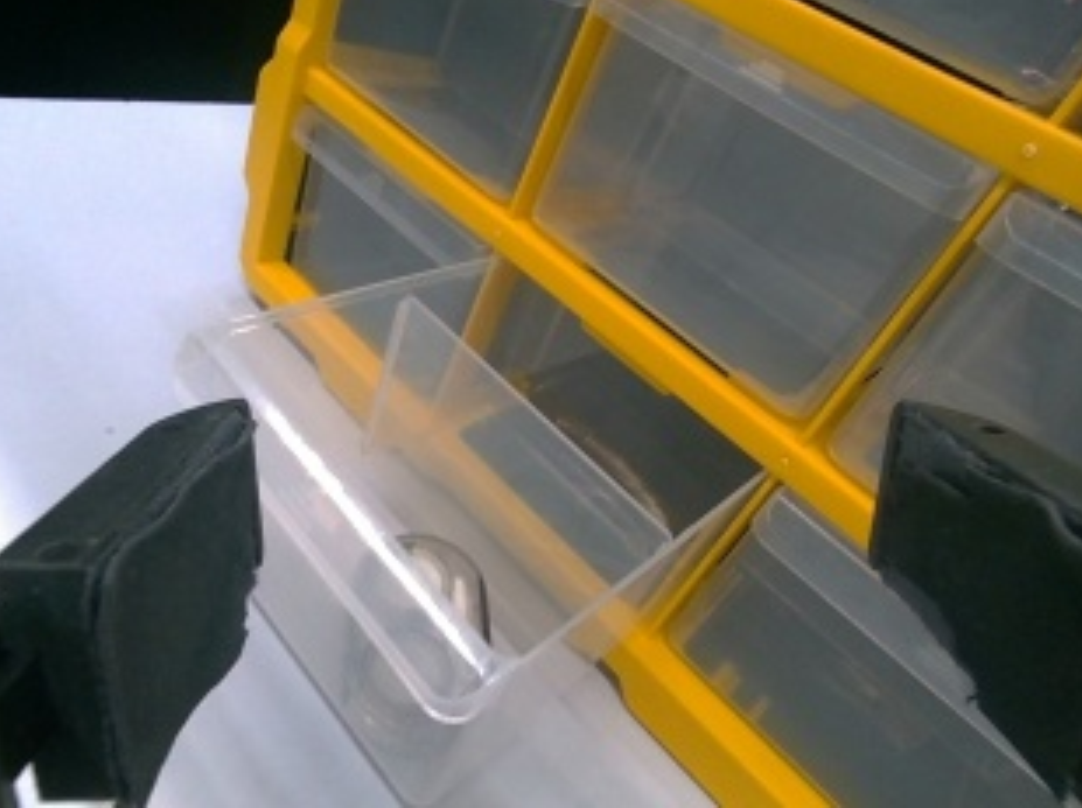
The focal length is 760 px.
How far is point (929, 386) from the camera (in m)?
0.190
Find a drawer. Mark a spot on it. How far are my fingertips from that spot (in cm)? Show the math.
Where the fingertips would meet: pixel (559, 432), depth ≈ 11.2 cm
Drawer: pixel (751, 197), depth ≈ 20.9 cm
Forward = object depth − fingertip depth = 20.9 − 11.2 = 9.7 cm
Right of the fingertips ≈ 6.0 cm
Down from the fingertips ≈ -5.9 cm
Distance = √(forward² + right² + down²) = √(9.7² + 6.0² + (-5.9)²) = 12.8 cm
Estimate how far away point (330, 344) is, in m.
0.230
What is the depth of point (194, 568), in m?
0.079
